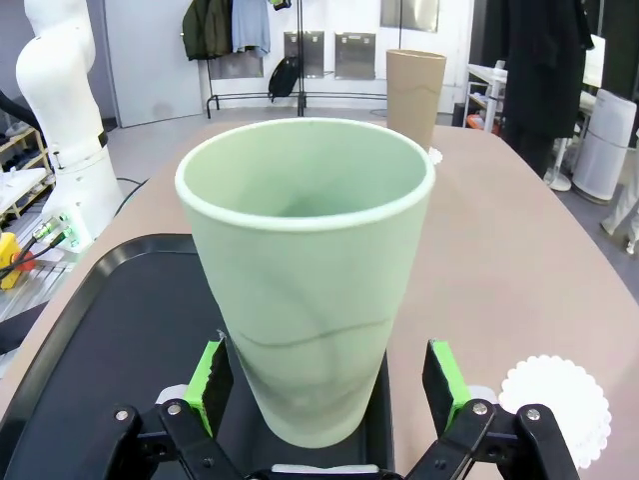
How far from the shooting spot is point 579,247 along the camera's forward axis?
0.348 meters

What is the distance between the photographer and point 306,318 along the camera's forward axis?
0.106 meters

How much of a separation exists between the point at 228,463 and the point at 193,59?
12.766 ft

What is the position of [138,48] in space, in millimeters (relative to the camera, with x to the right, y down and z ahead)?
(-1997, -2178, 3132)

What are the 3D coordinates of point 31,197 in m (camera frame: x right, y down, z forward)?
(-2.228, -0.399, 2.105)

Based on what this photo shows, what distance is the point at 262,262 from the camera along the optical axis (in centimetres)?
9.2

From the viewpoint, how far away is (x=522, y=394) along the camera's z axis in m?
0.212

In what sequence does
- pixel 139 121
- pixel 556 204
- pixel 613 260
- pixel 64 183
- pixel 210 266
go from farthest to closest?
pixel 139 121
pixel 613 260
pixel 64 183
pixel 556 204
pixel 210 266

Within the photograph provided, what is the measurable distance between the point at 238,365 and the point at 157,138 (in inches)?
137.42

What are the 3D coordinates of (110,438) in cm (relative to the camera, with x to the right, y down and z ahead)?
(-5.6, 4.9, 7.4)

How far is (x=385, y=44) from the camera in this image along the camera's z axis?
329.9 cm

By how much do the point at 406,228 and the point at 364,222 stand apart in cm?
1.8

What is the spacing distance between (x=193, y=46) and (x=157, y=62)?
54.0 cm

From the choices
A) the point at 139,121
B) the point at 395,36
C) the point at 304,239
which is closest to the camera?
the point at 304,239

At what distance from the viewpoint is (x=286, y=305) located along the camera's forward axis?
0.102 meters

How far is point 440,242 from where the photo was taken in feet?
1.158

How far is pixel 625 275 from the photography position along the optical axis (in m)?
1.570

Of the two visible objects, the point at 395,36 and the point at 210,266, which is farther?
the point at 395,36

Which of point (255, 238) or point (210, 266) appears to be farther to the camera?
point (210, 266)

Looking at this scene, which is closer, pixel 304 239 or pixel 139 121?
pixel 304 239

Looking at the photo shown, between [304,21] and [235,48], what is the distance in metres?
0.752

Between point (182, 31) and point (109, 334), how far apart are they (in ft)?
12.783

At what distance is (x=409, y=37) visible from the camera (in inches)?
127.70
